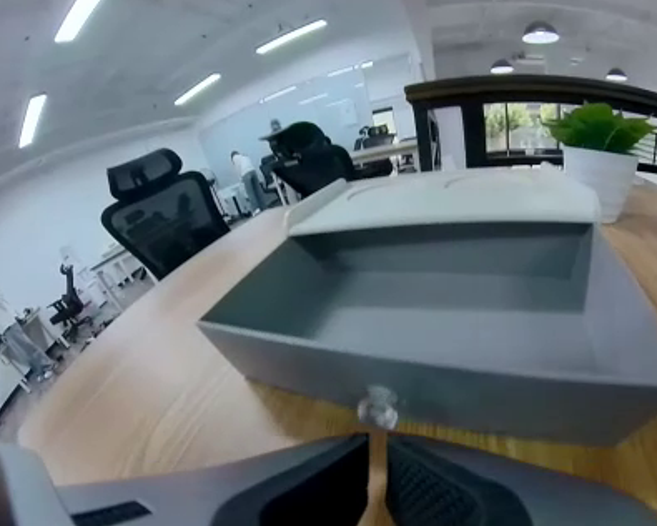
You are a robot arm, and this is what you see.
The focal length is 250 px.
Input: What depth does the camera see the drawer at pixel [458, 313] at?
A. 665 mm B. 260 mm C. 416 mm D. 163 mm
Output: D
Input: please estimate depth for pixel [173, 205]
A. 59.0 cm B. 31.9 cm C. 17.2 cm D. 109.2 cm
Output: D
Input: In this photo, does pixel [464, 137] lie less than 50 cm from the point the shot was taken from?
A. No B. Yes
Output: A
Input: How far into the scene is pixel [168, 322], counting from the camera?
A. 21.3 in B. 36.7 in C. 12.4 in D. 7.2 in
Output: C
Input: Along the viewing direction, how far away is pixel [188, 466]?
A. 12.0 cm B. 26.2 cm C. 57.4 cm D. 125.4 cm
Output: A
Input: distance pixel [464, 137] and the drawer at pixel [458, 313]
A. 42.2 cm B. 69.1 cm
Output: B
